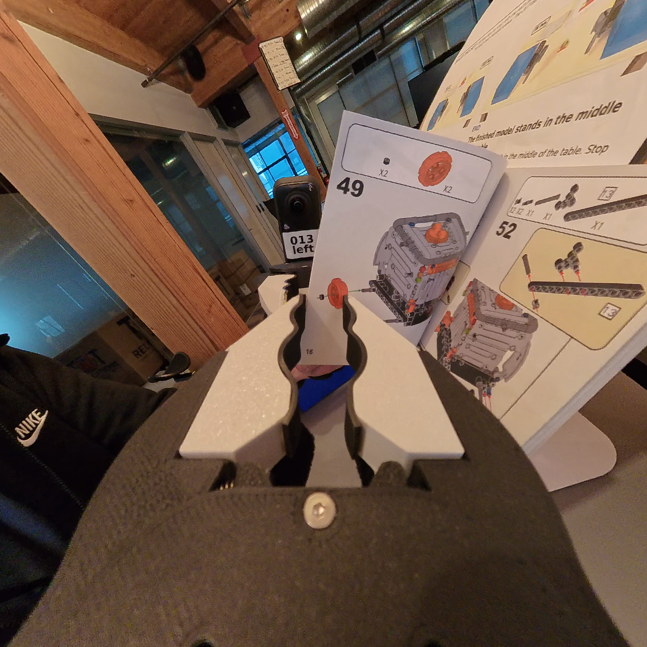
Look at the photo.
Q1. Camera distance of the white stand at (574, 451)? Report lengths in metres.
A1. That's 0.25 metres.

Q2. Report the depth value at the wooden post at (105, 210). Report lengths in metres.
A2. Looks like 0.64 metres.

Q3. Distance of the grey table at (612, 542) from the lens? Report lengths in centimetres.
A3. 20 centimetres.

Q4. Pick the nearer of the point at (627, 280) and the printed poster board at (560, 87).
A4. The point at (627, 280) is nearer.

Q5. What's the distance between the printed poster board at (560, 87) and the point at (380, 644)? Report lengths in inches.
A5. Looks like 8 inches.

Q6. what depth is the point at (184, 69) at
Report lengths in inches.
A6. 164 inches.

